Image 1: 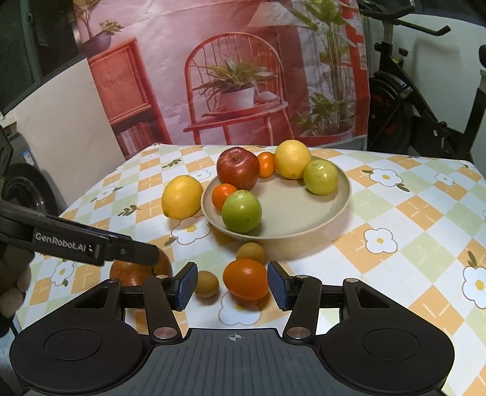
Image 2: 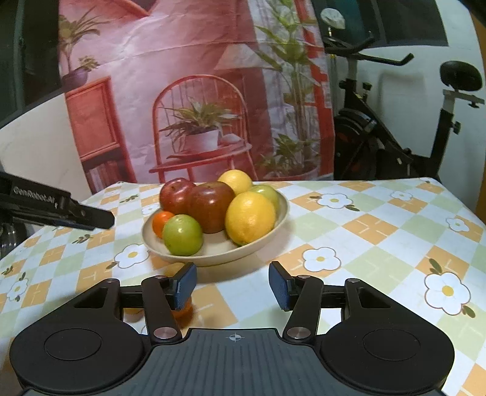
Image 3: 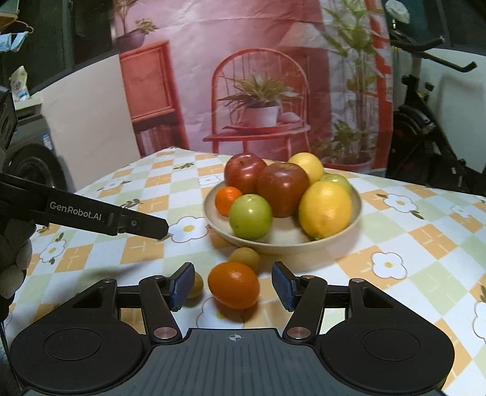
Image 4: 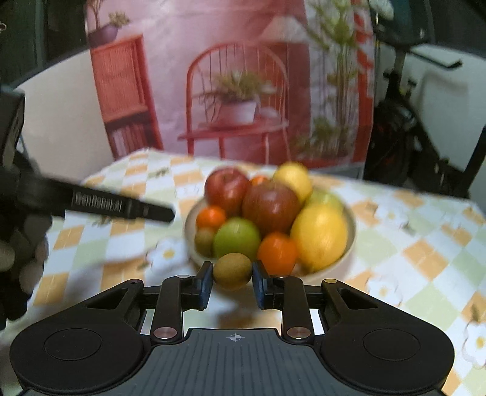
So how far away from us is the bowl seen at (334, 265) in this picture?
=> 7.0 inches.
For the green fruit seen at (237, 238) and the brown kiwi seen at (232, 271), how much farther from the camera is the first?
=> 2.7 inches.
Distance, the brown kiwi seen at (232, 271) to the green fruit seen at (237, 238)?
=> 2.8 inches.
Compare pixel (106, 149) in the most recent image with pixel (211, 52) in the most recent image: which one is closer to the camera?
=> Pixel (211, 52) in the most recent image.
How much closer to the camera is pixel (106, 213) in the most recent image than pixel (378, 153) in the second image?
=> 33.5 inches.
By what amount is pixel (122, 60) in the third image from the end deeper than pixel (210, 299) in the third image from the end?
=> 18.5 inches.
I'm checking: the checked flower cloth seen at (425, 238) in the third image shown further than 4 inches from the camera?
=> Yep.
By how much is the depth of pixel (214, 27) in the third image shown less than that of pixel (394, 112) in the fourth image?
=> 8.1 inches.
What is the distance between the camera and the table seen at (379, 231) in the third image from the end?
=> 9.1 inches.
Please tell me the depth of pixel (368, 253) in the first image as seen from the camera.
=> 7.9 inches.
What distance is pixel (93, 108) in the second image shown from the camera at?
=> 27.6 inches.
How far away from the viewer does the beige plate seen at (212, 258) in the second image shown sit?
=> 8.3 inches.
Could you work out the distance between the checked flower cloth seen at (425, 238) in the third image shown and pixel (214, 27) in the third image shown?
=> 36.0 inches.
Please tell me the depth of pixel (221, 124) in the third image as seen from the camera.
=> 34.0 inches.
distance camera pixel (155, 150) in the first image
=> 24.3 inches.
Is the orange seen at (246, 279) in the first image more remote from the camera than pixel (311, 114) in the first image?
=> Nope.
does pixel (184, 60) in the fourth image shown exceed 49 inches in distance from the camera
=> Nope.
